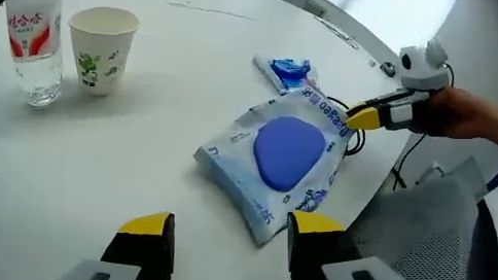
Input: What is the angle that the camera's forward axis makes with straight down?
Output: 48 deg.
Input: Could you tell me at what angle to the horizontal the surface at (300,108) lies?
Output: 25 deg.
